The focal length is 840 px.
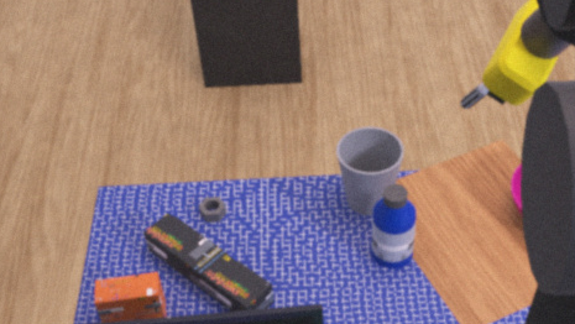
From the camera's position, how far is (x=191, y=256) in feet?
3.52

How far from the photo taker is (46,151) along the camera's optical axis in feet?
8.58

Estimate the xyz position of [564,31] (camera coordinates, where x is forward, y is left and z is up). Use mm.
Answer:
(601, -200, 95)

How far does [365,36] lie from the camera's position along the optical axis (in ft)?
9.65

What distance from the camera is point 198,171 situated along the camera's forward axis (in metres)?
2.52

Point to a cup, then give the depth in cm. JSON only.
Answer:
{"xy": [369, 157], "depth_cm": 116.6}

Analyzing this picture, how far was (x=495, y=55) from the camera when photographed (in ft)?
2.31

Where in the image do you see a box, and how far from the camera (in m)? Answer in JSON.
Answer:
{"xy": [130, 298], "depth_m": 1.004}

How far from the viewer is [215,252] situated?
42.25 inches

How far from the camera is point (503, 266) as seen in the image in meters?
1.08

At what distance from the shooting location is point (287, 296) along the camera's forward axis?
106.6cm
